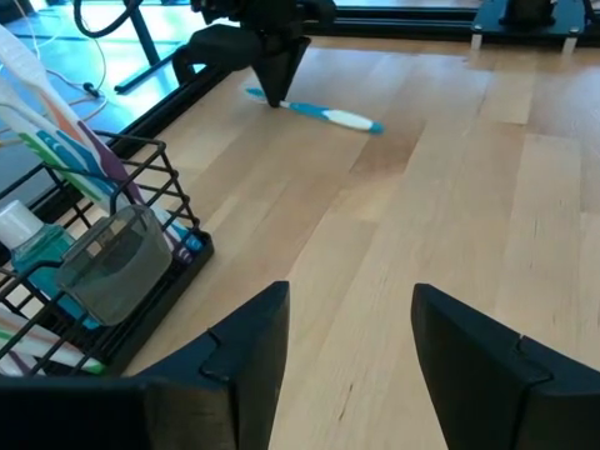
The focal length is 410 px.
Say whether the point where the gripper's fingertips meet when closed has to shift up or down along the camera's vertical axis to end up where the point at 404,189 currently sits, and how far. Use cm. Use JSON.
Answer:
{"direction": "up", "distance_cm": 5.1}

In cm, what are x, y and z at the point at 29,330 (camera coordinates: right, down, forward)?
(-14.5, 5.7, 21.9)

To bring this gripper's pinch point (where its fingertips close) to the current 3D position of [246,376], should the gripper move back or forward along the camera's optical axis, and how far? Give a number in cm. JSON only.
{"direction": "back", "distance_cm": 4.5}

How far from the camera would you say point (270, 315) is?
8.3 centimetres

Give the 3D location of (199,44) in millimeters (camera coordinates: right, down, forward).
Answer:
(-96, -172, 390)

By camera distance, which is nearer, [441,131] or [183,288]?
[183,288]

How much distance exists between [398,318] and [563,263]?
0.404 ft

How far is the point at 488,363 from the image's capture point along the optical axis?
0.220 ft

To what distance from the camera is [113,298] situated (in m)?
0.223

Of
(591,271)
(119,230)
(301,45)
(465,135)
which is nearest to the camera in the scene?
(119,230)

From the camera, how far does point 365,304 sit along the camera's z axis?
0.273 m

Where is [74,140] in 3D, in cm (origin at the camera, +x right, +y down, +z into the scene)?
(-12.9, -4.8, 23.5)

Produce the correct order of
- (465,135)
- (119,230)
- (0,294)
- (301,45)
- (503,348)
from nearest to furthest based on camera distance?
1. (503,348)
2. (0,294)
3. (119,230)
4. (465,135)
5. (301,45)

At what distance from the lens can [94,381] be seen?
3.6 cm

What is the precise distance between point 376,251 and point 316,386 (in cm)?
11.1

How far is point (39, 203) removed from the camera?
0.383m

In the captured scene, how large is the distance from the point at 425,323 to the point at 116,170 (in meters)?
0.212

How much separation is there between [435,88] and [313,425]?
39.2cm

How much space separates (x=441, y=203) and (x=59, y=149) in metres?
0.274

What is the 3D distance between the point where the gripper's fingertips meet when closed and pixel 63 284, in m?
0.164

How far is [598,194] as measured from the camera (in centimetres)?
31.1

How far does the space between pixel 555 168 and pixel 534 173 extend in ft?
0.066

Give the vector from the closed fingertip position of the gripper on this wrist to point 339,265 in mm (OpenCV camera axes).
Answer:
(16, 10, 191)

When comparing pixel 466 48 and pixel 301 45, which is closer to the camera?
pixel 301 45

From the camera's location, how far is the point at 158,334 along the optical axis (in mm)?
281

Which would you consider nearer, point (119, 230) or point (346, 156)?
point (119, 230)

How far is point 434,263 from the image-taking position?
0.289 metres
